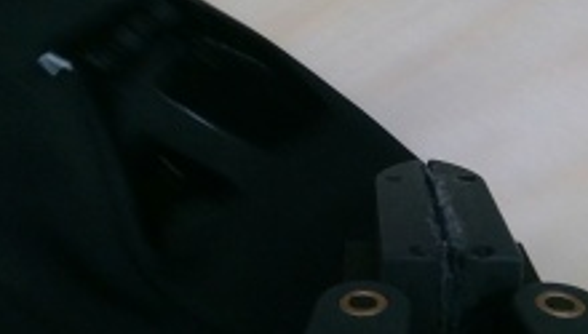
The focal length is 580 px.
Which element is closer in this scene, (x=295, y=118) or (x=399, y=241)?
(x=399, y=241)

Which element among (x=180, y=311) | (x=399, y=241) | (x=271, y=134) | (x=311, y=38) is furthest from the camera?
(x=311, y=38)

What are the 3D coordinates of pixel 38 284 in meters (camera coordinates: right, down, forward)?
(-0.051, 0.024, 0.125)

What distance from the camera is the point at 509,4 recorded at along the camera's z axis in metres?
0.16

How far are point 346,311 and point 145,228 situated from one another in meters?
0.07

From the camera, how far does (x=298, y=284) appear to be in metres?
0.12

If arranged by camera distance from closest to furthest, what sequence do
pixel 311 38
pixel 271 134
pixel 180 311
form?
pixel 180 311, pixel 271 134, pixel 311 38

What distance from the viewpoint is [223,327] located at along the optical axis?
0.11 metres

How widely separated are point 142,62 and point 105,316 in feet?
0.24

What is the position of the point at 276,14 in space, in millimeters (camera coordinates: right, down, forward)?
(-4, -44, 171)

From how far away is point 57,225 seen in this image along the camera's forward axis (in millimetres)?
131

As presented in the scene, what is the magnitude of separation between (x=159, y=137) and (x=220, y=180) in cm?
2.1

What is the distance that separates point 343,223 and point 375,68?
54 mm

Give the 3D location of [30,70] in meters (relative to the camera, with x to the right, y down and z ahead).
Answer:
(-0.065, -0.024, 0.157)

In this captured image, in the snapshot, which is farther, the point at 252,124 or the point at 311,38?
the point at 311,38

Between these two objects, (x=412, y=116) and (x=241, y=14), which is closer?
(x=412, y=116)

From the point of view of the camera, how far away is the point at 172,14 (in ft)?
0.56

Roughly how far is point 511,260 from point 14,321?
96 mm

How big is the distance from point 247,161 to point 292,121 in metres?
0.02

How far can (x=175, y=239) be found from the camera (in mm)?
127

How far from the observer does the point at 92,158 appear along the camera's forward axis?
0.14 m

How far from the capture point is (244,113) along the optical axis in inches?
5.72

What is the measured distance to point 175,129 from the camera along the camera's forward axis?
0.474ft
